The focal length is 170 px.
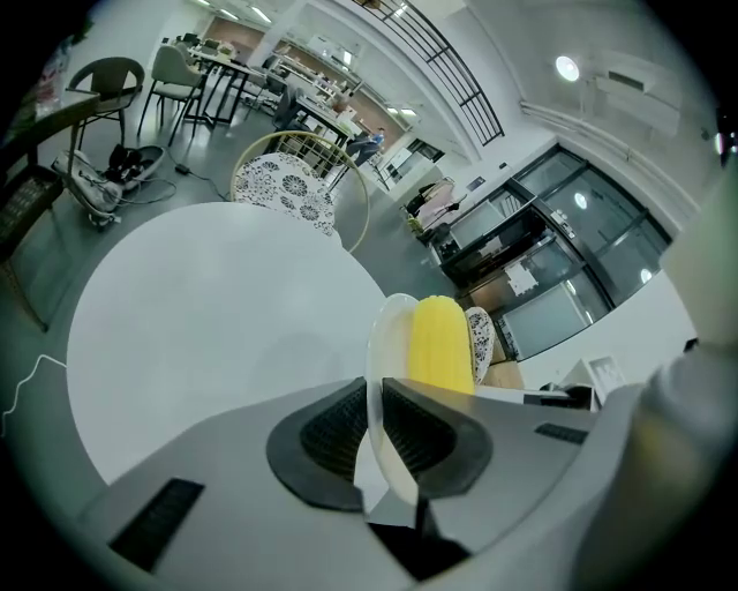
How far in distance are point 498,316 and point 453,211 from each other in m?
2.480

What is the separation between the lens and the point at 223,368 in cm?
13.9

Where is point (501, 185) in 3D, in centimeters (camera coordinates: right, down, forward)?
(298.1, -248.4, 307.1)

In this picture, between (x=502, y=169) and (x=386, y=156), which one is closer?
(x=502, y=169)

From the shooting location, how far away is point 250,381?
0.501 ft

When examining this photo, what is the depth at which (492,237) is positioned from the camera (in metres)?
3.191

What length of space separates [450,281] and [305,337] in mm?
4113

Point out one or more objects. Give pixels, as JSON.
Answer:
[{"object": "plate", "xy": [388, 345]}]

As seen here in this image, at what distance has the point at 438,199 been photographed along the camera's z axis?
11.533 feet

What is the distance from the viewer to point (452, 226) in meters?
3.889

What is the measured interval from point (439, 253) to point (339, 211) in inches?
112.85

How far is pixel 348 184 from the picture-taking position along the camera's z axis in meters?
2.735

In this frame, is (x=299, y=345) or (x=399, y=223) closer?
(x=299, y=345)

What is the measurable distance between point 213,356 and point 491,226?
14.540 ft

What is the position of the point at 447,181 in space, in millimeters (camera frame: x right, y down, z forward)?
(1760, -2563, 3416)

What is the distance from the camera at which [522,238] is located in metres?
2.844

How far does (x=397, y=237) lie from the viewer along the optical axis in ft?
9.538
